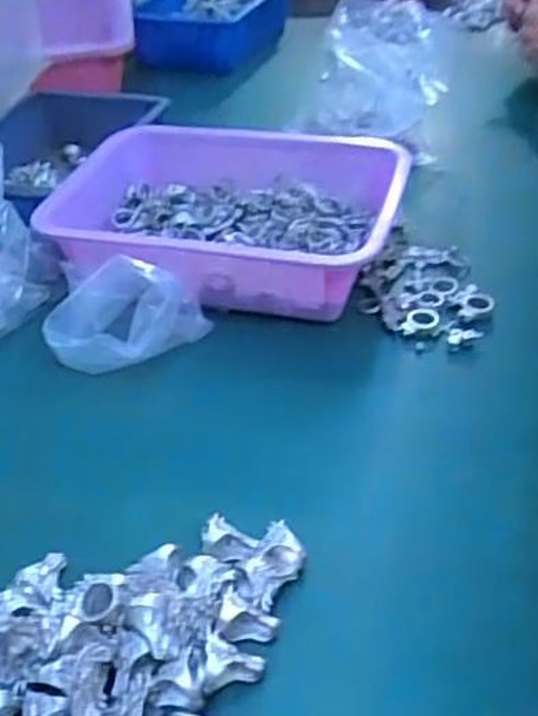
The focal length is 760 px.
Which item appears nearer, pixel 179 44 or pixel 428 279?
pixel 428 279

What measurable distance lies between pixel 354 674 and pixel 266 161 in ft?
1.592

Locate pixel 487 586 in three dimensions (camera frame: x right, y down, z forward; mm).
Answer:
(134, 140, 462)

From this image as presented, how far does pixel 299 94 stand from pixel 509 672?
2.602 feet

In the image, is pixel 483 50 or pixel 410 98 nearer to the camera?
pixel 410 98

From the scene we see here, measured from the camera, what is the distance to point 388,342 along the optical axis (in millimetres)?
629

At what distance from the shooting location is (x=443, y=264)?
2.265 ft

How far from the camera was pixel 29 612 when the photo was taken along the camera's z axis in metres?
0.425

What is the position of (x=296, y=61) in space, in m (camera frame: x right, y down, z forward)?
(0.033, -0.376, 1.027)

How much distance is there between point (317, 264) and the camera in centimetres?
57.8

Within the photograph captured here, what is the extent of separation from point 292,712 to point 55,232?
437 millimetres

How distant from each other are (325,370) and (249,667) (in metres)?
0.283

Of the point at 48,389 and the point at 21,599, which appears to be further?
the point at 48,389

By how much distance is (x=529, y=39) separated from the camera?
2.832 feet

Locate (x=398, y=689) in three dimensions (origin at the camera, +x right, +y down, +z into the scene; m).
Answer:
(0.073, 0.187, 0.417)

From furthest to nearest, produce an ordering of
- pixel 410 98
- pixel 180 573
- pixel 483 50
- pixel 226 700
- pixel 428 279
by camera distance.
pixel 483 50
pixel 410 98
pixel 428 279
pixel 180 573
pixel 226 700

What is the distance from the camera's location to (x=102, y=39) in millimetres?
1112

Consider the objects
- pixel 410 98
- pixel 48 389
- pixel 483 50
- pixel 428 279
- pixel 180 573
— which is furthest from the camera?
pixel 483 50

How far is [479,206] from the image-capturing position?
0.777m

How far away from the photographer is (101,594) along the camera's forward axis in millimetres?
414

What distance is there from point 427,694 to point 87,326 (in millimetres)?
397

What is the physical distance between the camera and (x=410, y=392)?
60.1 centimetres

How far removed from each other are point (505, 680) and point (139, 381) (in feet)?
1.143
